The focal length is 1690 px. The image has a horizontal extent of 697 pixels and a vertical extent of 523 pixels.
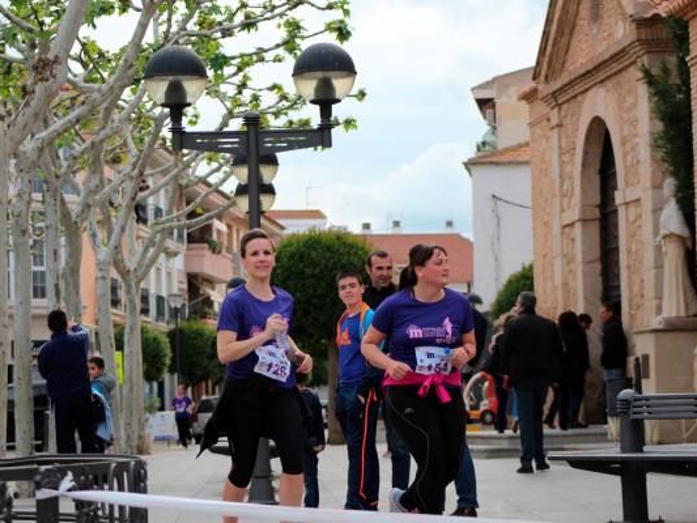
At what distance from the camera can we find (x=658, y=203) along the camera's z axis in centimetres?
2381

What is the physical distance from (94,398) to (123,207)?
35.8 feet

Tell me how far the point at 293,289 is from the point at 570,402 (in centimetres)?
1374

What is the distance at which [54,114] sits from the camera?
84.6 ft

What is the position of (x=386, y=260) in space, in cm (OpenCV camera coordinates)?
(27, 0, 1199)

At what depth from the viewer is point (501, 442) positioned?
22407mm

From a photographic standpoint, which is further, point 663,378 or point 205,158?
point 205,158

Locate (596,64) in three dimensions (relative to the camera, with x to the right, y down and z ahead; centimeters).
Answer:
(383, -304, 2606)

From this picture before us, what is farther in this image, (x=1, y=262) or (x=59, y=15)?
(x=59, y=15)

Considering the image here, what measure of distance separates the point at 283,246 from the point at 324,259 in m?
1.30

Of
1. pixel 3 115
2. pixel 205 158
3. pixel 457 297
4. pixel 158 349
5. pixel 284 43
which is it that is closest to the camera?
pixel 457 297

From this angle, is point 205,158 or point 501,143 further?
point 501,143

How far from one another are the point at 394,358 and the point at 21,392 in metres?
9.08

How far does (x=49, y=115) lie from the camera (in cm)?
2248

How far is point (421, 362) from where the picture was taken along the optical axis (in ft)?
30.2

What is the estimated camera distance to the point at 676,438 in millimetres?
22111

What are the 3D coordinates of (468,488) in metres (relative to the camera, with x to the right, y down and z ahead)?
(0.79, 1.49, 11.09)

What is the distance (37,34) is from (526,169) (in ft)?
149

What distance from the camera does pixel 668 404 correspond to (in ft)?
35.4

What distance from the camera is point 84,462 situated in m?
6.28

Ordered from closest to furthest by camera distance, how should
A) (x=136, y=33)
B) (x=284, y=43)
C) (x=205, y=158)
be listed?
1. (x=136, y=33)
2. (x=284, y=43)
3. (x=205, y=158)

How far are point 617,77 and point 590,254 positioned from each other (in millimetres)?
3143

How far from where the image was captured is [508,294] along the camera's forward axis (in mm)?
42064
